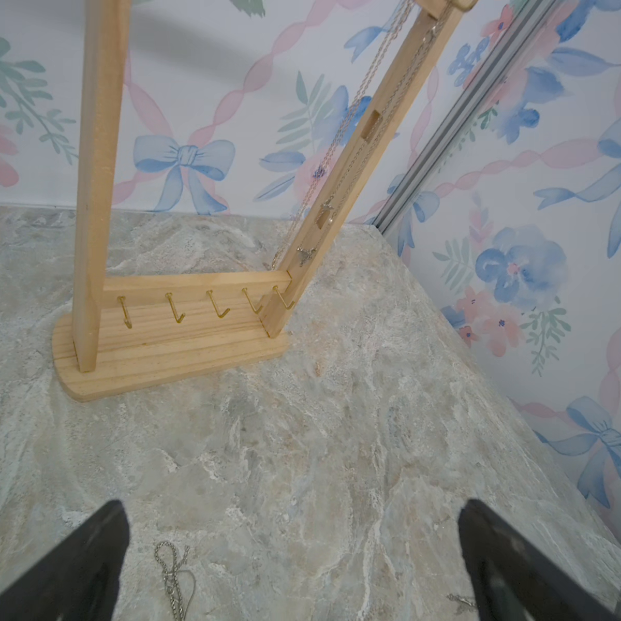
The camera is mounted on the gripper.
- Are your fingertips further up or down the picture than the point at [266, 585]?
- The fingertips are further up in the picture.
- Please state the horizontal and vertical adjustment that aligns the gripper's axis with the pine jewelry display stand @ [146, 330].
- The gripper should go 15.9 centimeters left and 9.2 centimeters down.
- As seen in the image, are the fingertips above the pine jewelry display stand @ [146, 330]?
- No.
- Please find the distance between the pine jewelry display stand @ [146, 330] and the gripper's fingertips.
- 31.8 centimeters, roughly.
